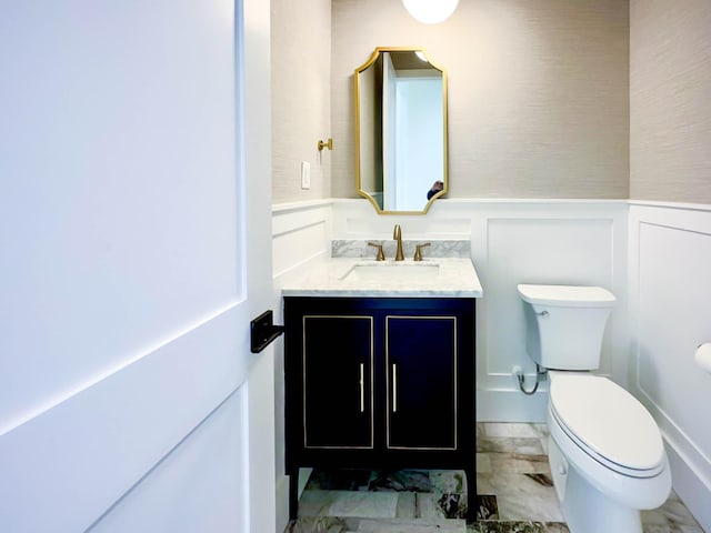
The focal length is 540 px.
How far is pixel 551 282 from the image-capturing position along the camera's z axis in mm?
2674

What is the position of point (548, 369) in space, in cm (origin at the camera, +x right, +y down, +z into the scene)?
(86, 46, 240)

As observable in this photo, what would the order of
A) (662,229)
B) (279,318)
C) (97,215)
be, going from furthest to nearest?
(662,229) > (279,318) > (97,215)

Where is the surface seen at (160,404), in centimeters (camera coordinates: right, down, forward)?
(-23, 16, 62)

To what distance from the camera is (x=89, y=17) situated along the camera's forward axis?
504 mm

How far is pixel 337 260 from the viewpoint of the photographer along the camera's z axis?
2.65m

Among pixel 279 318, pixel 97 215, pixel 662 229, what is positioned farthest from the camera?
pixel 662 229

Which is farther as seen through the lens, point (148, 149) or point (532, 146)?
point (532, 146)

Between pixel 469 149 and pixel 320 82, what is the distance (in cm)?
80

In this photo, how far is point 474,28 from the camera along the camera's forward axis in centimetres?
262

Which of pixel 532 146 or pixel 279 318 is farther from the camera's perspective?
pixel 532 146

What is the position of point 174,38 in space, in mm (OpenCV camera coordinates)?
(-221, -279, 656)

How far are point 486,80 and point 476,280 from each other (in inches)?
45.9

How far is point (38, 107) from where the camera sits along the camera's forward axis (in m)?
0.45

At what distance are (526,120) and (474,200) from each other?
0.46 meters

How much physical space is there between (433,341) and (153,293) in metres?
1.33

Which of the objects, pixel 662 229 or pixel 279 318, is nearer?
pixel 279 318

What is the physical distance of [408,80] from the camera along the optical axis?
2.64 metres

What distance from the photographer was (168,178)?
644 millimetres

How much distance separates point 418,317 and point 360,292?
214 mm

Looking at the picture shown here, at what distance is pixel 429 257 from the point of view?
8.83 ft

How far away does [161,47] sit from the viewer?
2.05 ft

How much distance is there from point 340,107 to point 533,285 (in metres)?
1.30
